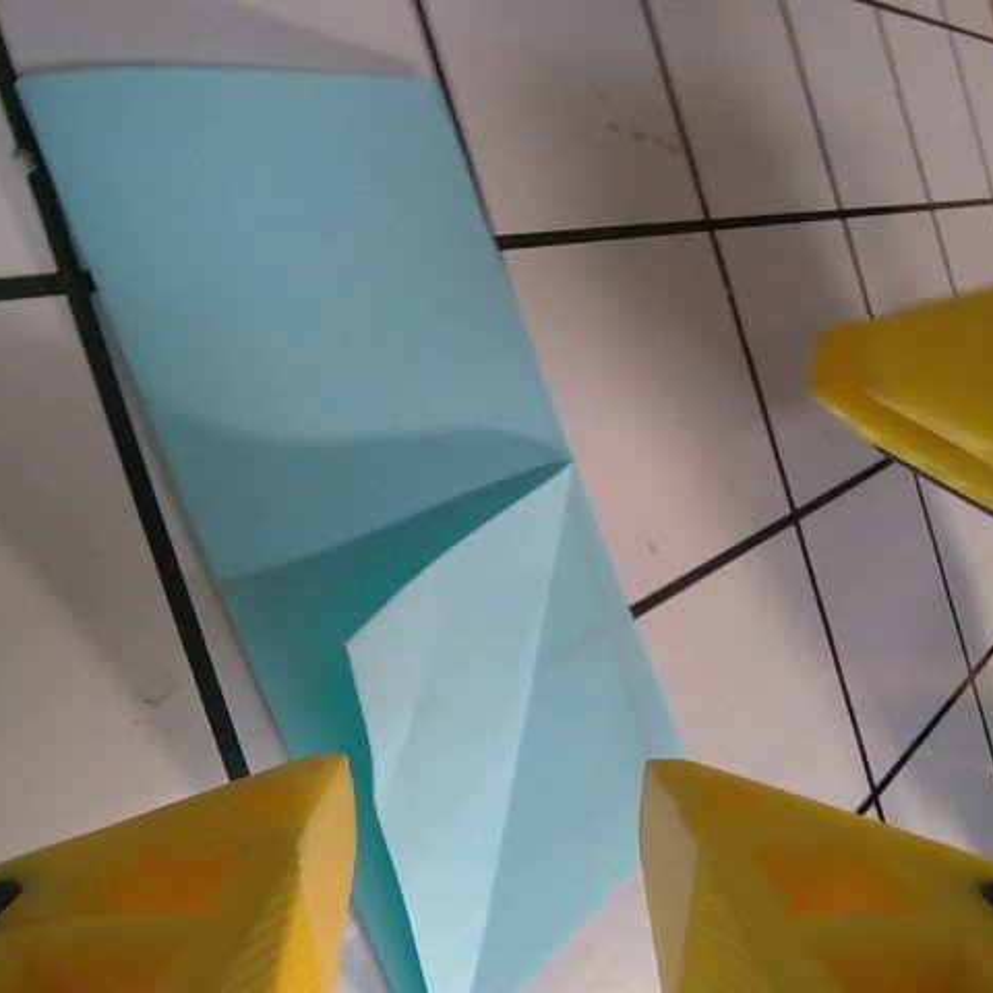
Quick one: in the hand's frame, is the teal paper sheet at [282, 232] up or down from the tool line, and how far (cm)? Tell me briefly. I'd say 4.8 cm up.
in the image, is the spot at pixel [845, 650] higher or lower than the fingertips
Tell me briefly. In the image, the spot at pixel [845, 650] appears higher than the fingertips.
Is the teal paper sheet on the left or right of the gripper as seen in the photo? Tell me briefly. The answer is left.
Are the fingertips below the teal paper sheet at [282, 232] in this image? Yes.
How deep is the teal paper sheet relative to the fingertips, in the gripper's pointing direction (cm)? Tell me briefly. Around 10.3 cm forward.
